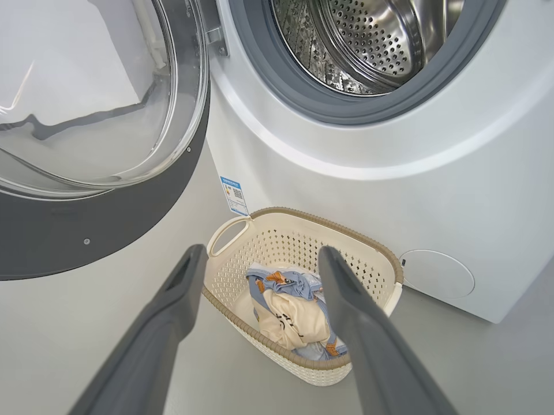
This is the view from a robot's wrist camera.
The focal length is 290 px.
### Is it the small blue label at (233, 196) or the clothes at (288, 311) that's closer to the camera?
clothes

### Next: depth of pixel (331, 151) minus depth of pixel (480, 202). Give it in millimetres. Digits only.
104

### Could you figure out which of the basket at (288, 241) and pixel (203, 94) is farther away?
basket at (288, 241)

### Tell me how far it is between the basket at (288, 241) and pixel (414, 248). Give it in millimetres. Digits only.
217

